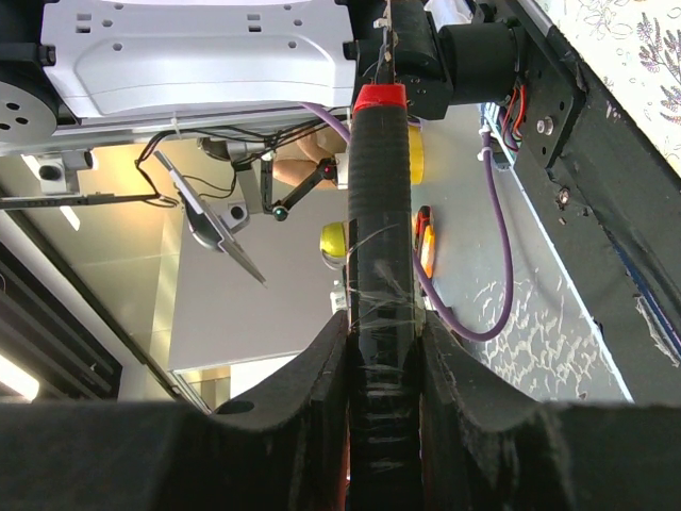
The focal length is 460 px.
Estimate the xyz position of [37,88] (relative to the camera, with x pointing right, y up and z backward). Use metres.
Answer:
(-0.187, 0.103, -0.306)

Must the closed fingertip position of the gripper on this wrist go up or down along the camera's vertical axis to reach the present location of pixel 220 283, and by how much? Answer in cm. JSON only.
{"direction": "down", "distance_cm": 12.7}

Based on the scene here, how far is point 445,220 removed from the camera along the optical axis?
25.96 inches

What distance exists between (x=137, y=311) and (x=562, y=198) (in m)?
4.134

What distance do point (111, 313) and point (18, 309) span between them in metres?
0.850

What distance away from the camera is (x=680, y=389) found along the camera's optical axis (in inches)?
9.27

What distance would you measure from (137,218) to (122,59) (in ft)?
10.440

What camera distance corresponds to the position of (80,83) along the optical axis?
1.022ft

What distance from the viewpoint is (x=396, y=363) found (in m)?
0.095

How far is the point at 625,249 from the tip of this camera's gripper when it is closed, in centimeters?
20.8

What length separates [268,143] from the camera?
0.771 m

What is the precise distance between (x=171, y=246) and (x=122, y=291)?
2.159ft

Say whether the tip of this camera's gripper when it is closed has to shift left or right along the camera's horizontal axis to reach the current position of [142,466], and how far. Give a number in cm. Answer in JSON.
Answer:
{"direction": "left", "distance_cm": 2.8}

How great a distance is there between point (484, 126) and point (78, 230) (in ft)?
11.038

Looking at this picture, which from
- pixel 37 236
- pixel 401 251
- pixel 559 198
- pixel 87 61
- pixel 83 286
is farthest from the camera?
pixel 83 286

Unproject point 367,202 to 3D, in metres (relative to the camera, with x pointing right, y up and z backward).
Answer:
(0.007, 0.014, -0.120)

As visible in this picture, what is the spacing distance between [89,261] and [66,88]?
139.92 inches

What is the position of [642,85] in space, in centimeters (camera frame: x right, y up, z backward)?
(17.1, 9.6, -24.3)

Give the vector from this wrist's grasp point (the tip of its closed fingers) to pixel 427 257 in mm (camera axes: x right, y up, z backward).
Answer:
(127, 17, -590)

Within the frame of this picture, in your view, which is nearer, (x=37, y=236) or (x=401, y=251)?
(x=401, y=251)

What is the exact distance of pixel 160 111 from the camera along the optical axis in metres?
0.724

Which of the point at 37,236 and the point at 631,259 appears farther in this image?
the point at 37,236

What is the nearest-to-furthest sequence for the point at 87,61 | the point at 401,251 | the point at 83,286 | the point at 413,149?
1. the point at 401,251
2. the point at 87,61
3. the point at 413,149
4. the point at 83,286

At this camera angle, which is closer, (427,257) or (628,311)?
(628,311)

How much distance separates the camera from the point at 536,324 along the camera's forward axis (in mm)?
404

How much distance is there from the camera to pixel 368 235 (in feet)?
0.388

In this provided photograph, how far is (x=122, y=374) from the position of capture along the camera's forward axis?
4.331 meters
